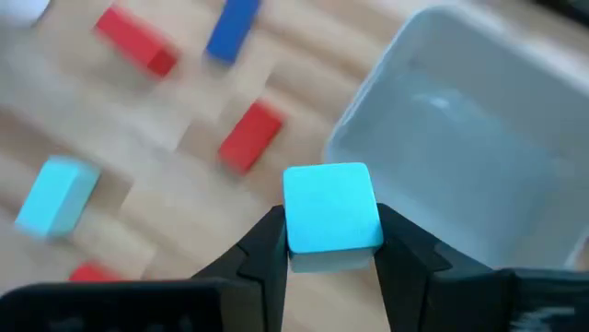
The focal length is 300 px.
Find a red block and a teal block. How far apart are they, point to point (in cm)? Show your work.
Red block: at (138, 41), depth ~ 25.4 cm
Teal block: at (66, 180), depth ~ 25.1 cm
Offset in the image plane ~ 13.4 cm
Depth offset = 25.4 - 25.1 = 0.3 cm
Total distance = sqrt(offset in the image plane**2 + depth offset**2) = sqrt(13.4**2 + 0.3**2) = 13.4 cm
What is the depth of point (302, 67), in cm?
27.9
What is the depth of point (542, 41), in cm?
27.3
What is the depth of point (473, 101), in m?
0.266
